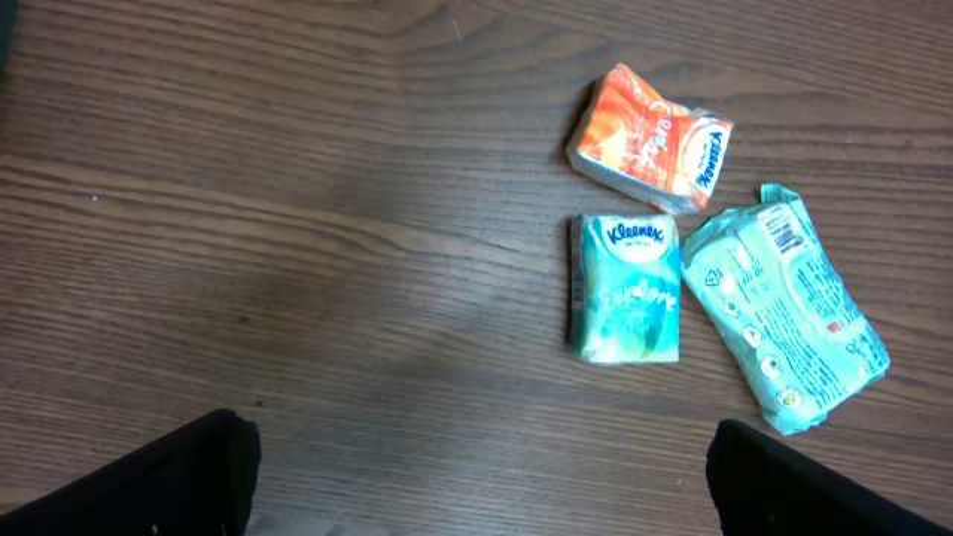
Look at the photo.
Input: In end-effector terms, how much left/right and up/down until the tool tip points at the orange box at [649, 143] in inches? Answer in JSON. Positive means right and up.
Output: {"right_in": 3.4, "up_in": 0.9}
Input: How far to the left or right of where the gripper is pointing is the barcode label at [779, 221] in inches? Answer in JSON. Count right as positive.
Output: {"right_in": 6.3}
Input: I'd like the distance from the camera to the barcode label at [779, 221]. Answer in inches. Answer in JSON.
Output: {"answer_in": 10.0}
